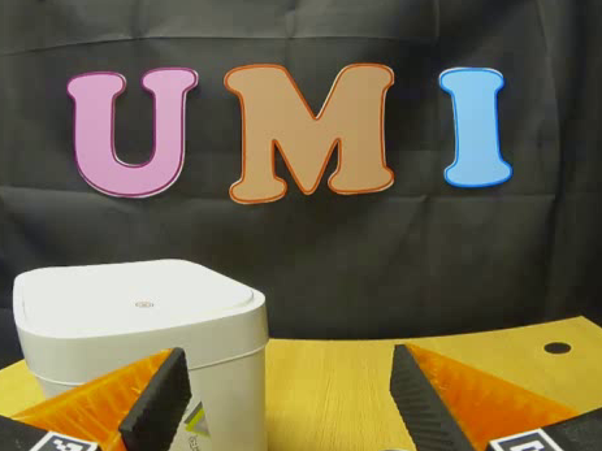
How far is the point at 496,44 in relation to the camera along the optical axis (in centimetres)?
74.5

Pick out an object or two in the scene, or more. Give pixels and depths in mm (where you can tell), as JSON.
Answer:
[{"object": "white garbage bin", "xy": [221, 374]}, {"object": "wooden desktop", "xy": [297, 412], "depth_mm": 547}]

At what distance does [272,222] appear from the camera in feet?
2.66

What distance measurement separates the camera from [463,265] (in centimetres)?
83.2

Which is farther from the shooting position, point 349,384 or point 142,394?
point 349,384

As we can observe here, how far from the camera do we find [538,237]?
0.81 metres

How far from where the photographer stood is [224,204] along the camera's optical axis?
804mm

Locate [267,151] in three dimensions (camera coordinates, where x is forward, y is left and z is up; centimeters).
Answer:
(78.4, 6.6, 16.2)

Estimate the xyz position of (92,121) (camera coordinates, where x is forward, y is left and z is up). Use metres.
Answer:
(0.762, 0.442, 0.233)

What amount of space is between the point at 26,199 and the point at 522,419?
977mm

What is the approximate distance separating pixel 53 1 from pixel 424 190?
98.9 centimetres

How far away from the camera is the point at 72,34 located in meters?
0.72

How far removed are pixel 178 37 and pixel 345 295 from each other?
27.75 inches

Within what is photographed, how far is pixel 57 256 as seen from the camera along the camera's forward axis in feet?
2.67

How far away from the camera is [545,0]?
27.39 inches

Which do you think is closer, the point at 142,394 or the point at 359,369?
the point at 142,394

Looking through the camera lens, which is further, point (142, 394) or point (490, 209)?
point (490, 209)

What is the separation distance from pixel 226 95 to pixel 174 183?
227mm
